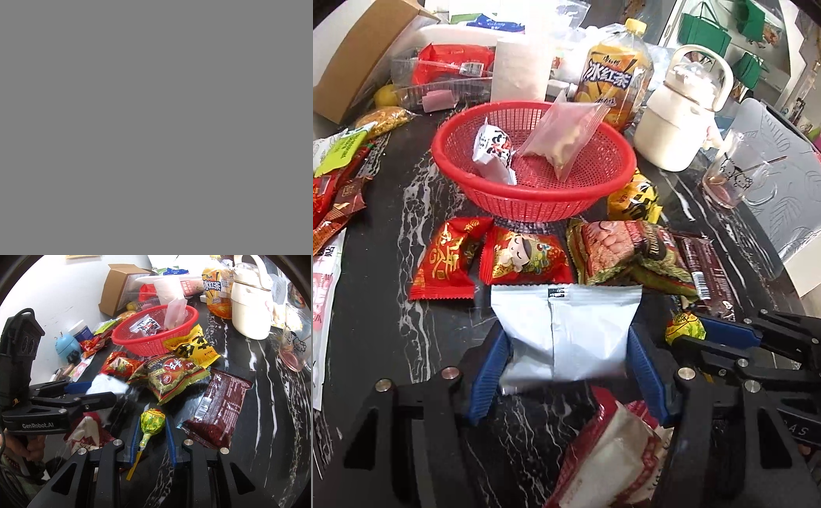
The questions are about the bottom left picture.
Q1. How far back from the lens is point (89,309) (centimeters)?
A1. 40.5 centimeters

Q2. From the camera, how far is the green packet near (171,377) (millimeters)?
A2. 124 millimeters

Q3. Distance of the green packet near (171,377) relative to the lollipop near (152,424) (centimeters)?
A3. 5.1 centimeters

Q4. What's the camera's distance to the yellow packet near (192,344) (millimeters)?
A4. 150 millimeters

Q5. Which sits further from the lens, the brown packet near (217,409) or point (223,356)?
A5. Point (223,356)

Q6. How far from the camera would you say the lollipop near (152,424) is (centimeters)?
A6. 10.8 centimeters

